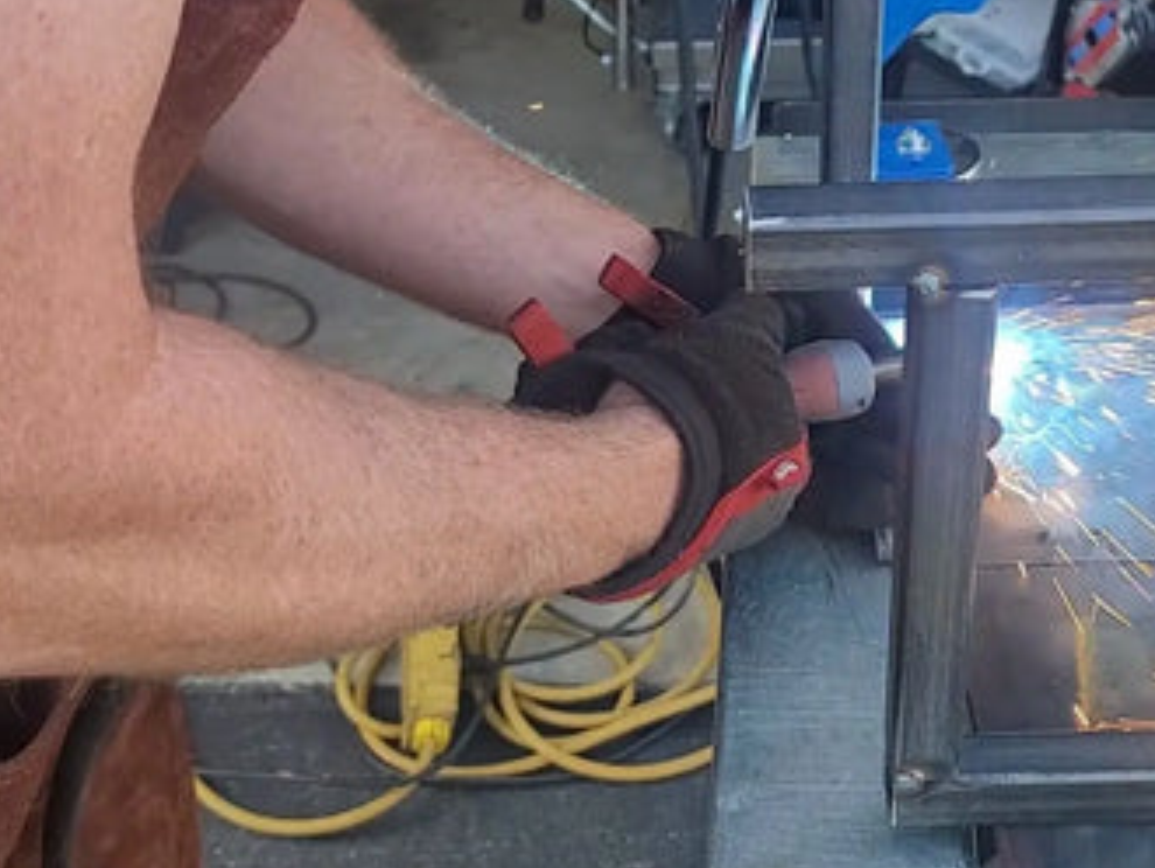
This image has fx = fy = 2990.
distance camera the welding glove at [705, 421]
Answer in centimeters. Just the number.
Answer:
119.9
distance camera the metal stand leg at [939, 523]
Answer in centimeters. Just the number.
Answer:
113.8
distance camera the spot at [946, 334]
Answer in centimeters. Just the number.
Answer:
109.3
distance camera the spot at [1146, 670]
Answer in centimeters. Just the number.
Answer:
128.4
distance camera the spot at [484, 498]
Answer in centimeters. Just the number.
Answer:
113.2
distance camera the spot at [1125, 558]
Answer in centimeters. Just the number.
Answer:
134.8
